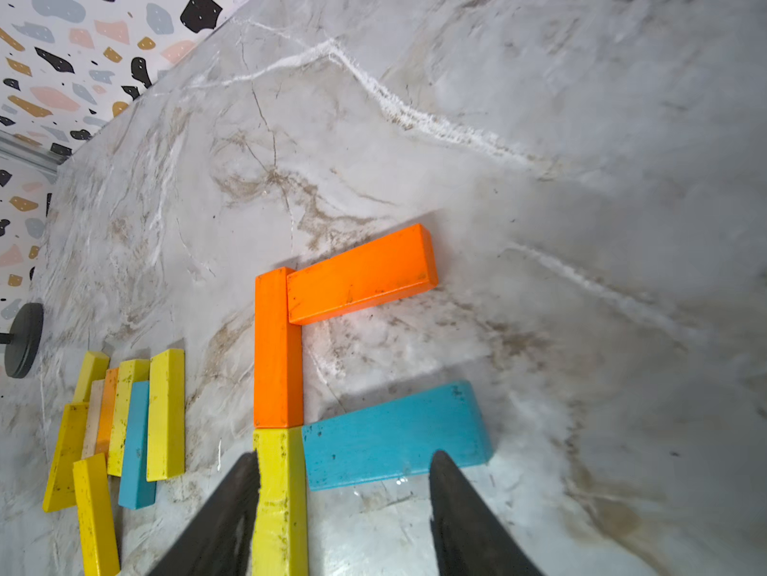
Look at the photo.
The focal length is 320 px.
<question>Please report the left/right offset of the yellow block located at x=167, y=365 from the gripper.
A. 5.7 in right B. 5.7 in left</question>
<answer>B. 5.7 in left</answer>
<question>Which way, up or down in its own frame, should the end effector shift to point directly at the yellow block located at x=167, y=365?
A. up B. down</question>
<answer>B. down</answer>
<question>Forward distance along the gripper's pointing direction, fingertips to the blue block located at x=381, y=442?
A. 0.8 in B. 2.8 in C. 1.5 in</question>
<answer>C. 1.5 in</answer>
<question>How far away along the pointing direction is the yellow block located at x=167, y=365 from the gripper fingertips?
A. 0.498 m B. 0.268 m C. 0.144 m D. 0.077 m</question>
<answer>C. 0.144 m</answer>
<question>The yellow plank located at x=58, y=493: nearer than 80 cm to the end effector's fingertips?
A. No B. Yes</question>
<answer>B. Yes</answer>
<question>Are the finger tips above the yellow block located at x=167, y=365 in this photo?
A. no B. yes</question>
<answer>A. no</answer>
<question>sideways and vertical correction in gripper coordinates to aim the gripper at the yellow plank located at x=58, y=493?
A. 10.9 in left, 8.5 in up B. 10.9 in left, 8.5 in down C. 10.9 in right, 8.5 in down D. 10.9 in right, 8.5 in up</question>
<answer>B. 10.9 in left, 8.5 in down</answer>
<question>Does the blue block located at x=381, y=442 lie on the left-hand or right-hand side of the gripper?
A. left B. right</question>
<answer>B. right</answer>
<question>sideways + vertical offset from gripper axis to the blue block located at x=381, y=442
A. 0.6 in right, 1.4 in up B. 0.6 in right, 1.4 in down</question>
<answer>B. 0.6 in right, 1.4 in down</answer>
